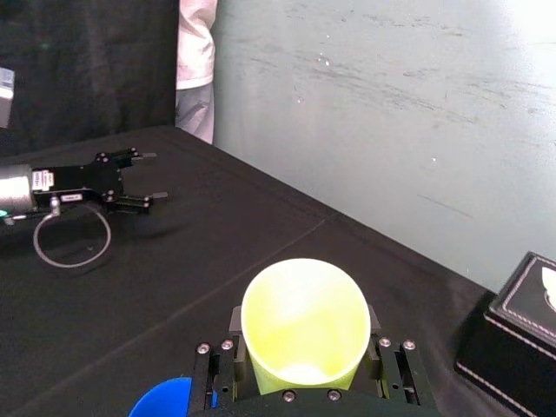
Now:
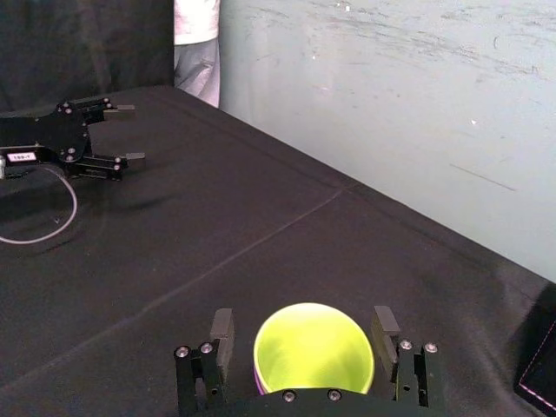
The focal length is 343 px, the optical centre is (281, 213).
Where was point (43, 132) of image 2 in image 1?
[87, 177]
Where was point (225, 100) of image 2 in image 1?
[218, 135]
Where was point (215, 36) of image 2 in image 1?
[210, 80]
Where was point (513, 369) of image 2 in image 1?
[454, 354]
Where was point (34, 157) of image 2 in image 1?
[81, 198]
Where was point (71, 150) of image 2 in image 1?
[110, 192]
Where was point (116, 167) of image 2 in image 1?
[146, 204]
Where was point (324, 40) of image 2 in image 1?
[308, 87]
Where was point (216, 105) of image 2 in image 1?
[211, 140]
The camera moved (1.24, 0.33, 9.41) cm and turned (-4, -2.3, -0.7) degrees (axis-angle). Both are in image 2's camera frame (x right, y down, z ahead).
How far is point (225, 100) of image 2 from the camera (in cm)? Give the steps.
Same point in image 1: (218, 135)
Lens distortion: small
Without the rotation = (218, 135) rotated by (4, 2.3, 0.7) degrees = (232, 109)
Shift in y = 109 - 100 = 9 px, too small to triangulate
Depth ≈ 116.2 cm
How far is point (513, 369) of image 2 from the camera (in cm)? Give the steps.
Same point in image 1: (454, 354)
Lens distortion: small
Without the rotation = (454, 354) rotated by (4, 2.3, 0.7) degrees = (465, 332)
Shift in x = 465 - 513 = -48 px
Pixels from centre = 465 - 281 = 184 px
Depth = (focal length · move right - pixels from centre · move ahead) / shift = (343 · 1.24 - 184 · 9.41) / (-48) = (425.32 - 1731.44) / (-48) = -1306.12 / (-48) = 27.2 cm
